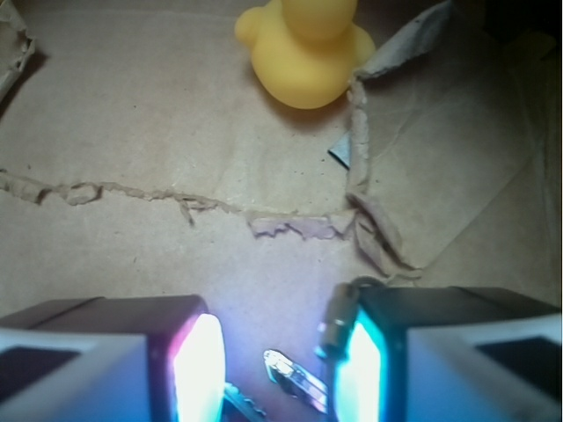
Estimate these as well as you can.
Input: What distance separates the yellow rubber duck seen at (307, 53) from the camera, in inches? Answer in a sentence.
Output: The distance from the camera to the yellow rubber duck seen at (307, 53) is 2.7 inches.
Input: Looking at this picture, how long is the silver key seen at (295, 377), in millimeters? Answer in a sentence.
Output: Lengthwise, the silver key seen at (295, 377) comes in at around 17 millimeters.
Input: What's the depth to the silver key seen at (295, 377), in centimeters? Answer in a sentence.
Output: The distance between the lens and the silver key seen at (295, 377) is 6.3 centimeters.
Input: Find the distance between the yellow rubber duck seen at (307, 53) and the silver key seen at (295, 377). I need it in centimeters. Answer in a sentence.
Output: Taking depth into account, the yellow rubber duck seen at (307, 53) and the silver key seen at (295, 377) are 7.6 centimeters apart.
